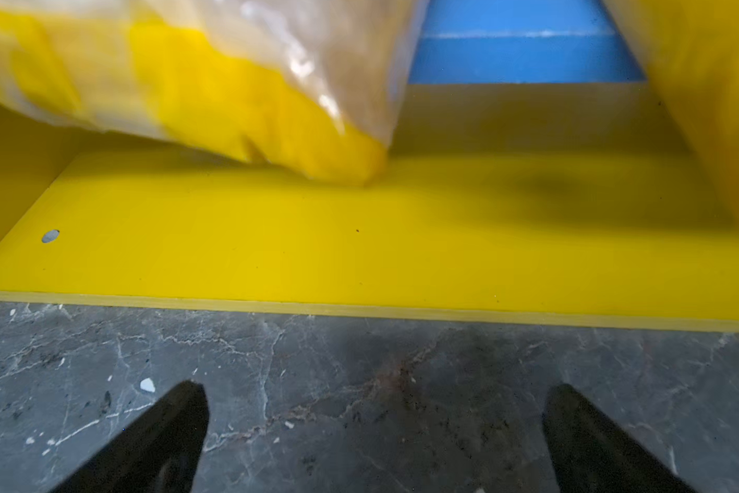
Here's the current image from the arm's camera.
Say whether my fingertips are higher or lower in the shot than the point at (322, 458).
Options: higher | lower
higher
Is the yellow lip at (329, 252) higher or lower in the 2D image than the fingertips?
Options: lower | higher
higher
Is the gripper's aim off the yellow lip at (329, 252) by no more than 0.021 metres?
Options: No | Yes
No
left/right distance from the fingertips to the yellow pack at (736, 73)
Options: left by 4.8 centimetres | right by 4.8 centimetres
right by 4.8 centimetres
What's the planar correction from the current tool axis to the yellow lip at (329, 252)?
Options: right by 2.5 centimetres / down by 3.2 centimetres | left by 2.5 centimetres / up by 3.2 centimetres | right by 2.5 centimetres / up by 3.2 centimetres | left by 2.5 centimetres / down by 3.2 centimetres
left by 2.5 centimetres / down by 3.2 centimetres
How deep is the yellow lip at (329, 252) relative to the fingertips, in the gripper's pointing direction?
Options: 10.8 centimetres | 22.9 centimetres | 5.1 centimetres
10.8 centimetres
